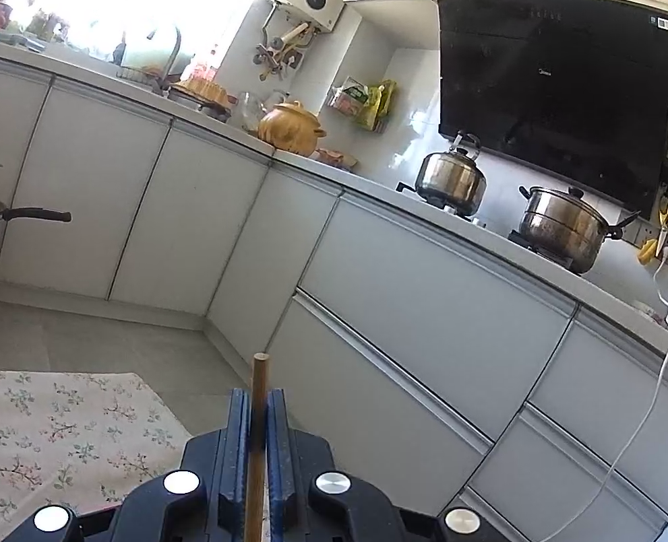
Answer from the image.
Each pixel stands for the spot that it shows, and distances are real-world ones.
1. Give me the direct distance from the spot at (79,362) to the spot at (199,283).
about 56.7 cm
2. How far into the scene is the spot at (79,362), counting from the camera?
about 100.2 cm
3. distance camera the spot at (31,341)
about 95.2 cm
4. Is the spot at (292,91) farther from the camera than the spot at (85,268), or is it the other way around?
the spot at (292,91)
